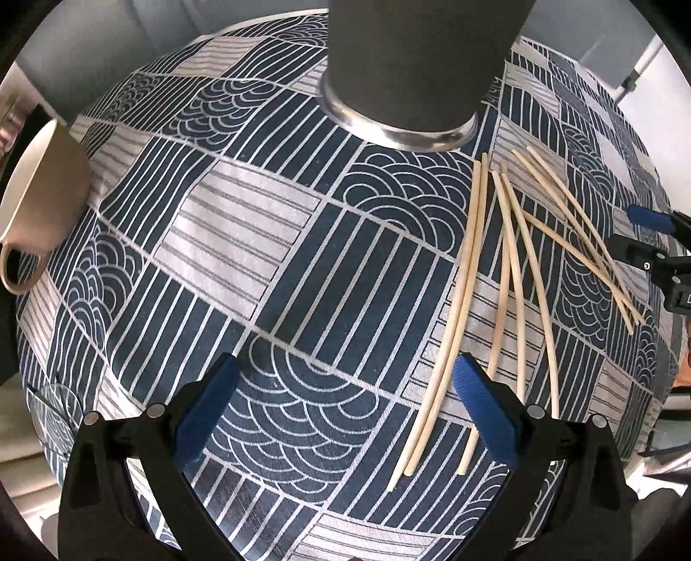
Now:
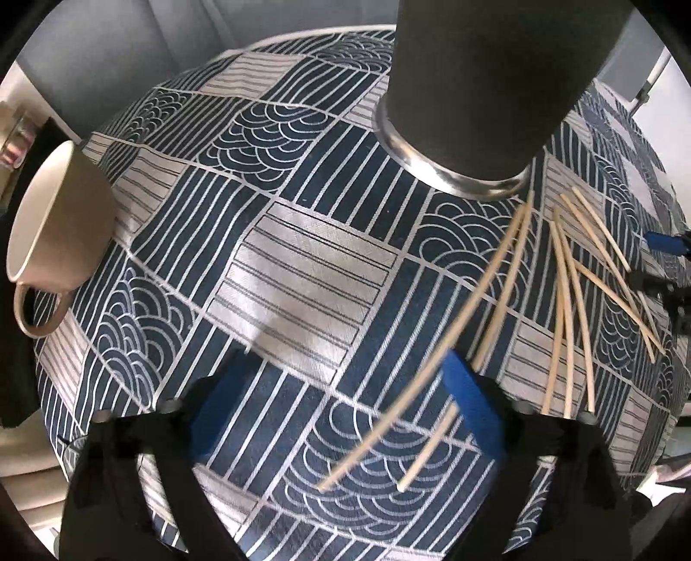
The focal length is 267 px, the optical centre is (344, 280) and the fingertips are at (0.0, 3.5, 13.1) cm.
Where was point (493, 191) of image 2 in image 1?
[436, 144]
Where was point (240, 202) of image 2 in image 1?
[190, 162]
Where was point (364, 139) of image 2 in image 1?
[306, 103]
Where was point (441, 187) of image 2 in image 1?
[376, 141]
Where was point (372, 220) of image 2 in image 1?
[301, 170]
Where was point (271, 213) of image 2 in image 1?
[214, 169]
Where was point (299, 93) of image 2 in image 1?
[255, 69]
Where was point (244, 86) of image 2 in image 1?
[210, 66]
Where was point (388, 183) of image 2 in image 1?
[321, 138]
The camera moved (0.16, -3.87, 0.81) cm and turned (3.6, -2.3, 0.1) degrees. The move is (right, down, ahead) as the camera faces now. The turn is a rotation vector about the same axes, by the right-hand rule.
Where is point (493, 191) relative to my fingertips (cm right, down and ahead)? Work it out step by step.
In image 1: (436, 144)
Lens distortion: too large to triangulate
Depth by eye ≈ 13.7 cm
Right of the camera ≈ 9.1 cm
Down from the camera ≈ -5.4 cm
Offset = (right, down, depth) - fingertips = (9.1, -5.4, 13.7) - (0.0, 3.5, 13.1) = (9.1, -8.9, 0.6) cm
Between the fingers? no
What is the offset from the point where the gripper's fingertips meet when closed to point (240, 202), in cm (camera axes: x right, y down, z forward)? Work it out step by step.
In image 1: (190, 162)
Lens distortion: too large to triangulate
Depth by eye ≈ 14.2 cm
Right of the camera ≈ -6.0 cm
Down from the camera ≈ -4.6 cm
Offset = (right, down, depth) - fingertips = (-6.0, -4.6, 14.2) - (0.0, 3.5, 13.1) = (-6.0, -8.1, 1.1) cm
Between the fingers? no
